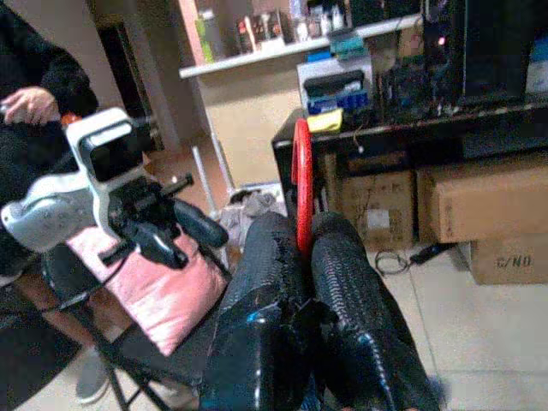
Tell me the distance from the viewpoint to the spot at pixel (364,138). Give it in cm. Just the number.
114.6
How far away does the spot at pixel (169,368) sit from the point where this was shot? Give it in cm. Just the number.
83.3
Could you estimate how much farther the spot at pixel (520,265) is from the camera than the spot at pixel (511,386)? Give it in cm. Just the number.
25.6
Which of the two, the spot at pixel (359,247) or the spot at pixel (474,255), is further from the camera?
spot at pixel (474,255)
Checking: how far is the spot at pixel (149,254) from my camera right now? Give it in cm. Just the number.
26.9
